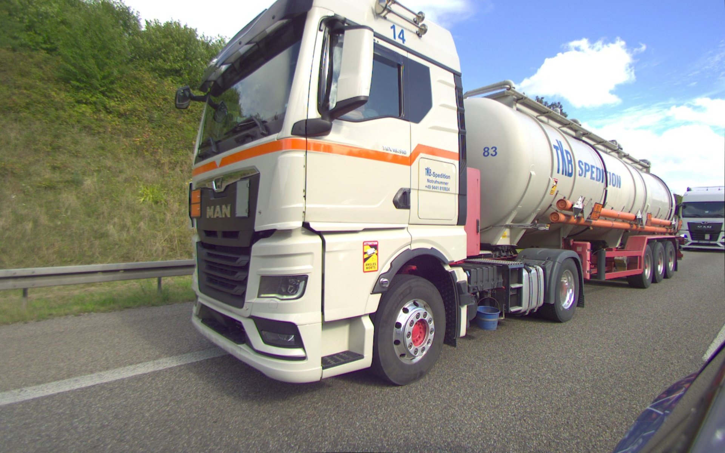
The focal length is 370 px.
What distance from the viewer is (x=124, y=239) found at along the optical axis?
1055 cm

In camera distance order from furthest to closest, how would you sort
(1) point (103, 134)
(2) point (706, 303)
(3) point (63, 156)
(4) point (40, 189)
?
(1) point (103, 134) > (3) point (63, 156) > (4) point (40, 189) > (2) point (706, 303)

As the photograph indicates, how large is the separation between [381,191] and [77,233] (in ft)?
33.9

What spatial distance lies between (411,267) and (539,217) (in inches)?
121

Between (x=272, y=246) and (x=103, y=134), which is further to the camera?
(x=103, y=134)

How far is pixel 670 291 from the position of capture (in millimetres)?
8297

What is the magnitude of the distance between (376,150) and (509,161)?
2967 mm

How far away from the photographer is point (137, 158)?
49.1ft

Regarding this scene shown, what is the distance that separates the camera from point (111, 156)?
14090mm

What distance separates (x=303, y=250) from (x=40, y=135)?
14830 millimetres

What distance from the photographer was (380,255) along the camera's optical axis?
3.17 metres

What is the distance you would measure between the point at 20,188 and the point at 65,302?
522cm

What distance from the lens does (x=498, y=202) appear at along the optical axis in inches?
217

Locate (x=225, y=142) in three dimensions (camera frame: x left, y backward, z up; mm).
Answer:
(1379, -3899, 799)

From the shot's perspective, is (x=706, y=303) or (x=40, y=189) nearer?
(x=706, y=303)

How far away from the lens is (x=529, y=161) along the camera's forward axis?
17.6 feet

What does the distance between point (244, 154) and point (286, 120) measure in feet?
2.04

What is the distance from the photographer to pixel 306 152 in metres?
2.82

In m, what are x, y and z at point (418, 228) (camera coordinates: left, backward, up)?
(-0.59, -3.59, -0.06)

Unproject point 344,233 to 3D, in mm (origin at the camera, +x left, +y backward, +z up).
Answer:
(103, -3003, -86)

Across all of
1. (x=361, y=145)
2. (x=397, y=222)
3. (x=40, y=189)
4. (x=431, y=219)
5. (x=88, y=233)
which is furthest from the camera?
(x=40, y=189)

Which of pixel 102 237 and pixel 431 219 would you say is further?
pixel 102 237

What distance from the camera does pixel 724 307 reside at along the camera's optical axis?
6.69 metres
